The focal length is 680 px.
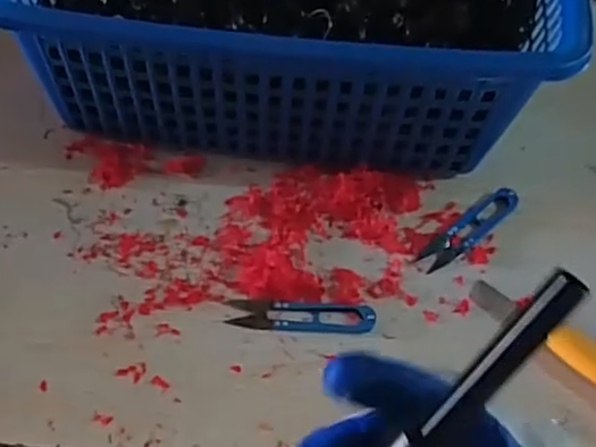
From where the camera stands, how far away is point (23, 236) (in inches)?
22.33

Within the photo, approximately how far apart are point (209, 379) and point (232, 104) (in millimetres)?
223

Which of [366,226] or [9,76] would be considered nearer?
[366,226]

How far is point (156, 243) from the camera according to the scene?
1.883ft

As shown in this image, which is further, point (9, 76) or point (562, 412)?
point (9, 76)

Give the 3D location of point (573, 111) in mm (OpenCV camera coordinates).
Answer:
(263, -108, 693)

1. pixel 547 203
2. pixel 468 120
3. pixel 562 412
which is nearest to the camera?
pixel 562 412

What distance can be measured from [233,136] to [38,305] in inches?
8.69

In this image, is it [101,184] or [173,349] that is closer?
[173,349]

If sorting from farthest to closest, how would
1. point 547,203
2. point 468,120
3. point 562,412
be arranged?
point 547,203, point 468,120, point 562,412

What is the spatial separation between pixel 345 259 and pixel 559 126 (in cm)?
26.0

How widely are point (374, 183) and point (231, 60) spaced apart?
17.5 centimetres

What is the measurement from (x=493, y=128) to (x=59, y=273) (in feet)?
1.23

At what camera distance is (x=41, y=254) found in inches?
21.94

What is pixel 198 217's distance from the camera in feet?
1.95

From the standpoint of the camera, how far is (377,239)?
587mm

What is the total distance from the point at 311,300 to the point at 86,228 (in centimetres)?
20.3

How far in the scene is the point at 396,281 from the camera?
22.44 inches

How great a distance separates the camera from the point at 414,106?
0.55 metres

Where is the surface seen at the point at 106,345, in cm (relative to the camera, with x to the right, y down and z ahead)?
(-14.8, 9.4, 51.1)

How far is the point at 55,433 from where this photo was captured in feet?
1.52

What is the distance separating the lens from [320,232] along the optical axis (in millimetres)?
595

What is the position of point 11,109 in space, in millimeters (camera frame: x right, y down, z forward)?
(-280, -111, 646)
